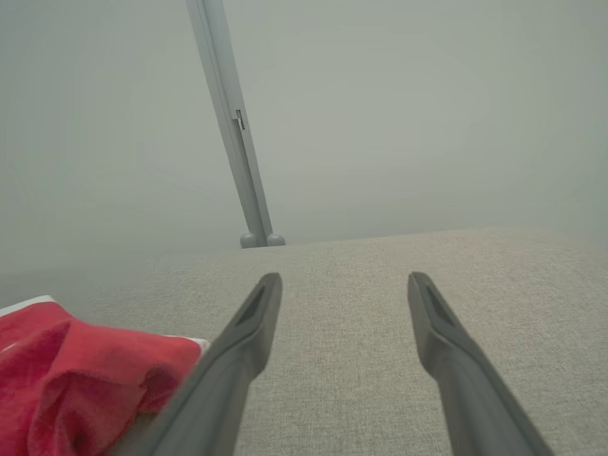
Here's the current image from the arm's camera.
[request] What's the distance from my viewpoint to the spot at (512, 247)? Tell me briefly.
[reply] Maybe 13.0 in.
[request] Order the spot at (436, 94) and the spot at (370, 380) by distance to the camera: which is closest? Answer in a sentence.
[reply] The spot at (370, 380) is in front.
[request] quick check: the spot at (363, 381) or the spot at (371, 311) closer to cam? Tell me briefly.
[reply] The spot at (363, 381), by the look of it.
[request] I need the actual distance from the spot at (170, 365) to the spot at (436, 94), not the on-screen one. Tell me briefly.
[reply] About 23.5 in.
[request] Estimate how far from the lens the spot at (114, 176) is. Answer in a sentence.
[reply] That's 28.1 in.
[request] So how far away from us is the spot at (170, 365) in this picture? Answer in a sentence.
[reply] It's roughly 6.8 in from the lens.
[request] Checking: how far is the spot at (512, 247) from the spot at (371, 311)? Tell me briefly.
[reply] Approximately 7.8 in.
